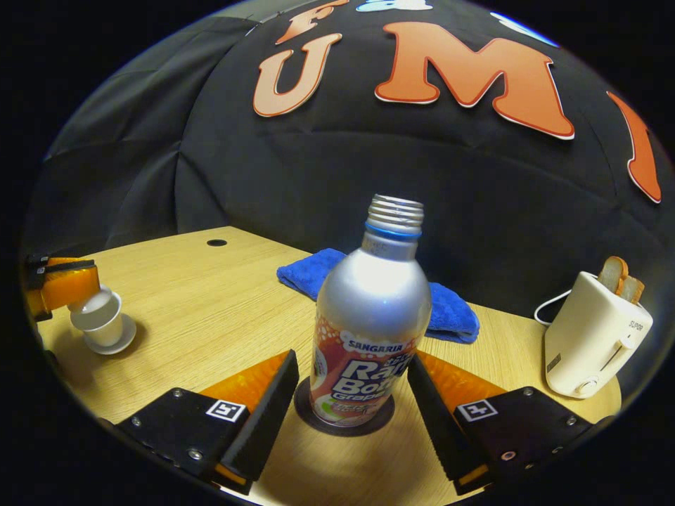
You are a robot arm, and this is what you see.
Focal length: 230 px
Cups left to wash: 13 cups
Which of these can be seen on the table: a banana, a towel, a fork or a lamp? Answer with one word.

Towel

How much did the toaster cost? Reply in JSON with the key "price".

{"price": "can't tell from the photo"}

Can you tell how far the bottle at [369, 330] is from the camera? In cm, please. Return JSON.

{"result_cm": 8.9}

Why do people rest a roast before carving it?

Resting lets the juices settle back into the meat so that fewer run out when it is cut.

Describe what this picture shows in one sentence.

A silver metal bottle stands between two gripper fingers on a wooden table, with a blue cloth, a white cup and a toaster holding bread around it, in front of a black curtain with large letters.

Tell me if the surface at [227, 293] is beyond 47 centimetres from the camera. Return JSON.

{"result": false}

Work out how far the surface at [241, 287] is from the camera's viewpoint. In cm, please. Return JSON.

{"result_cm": 40.0}

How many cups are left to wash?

There are 13 cups left to wash.

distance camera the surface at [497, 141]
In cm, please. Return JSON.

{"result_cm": 26.8}

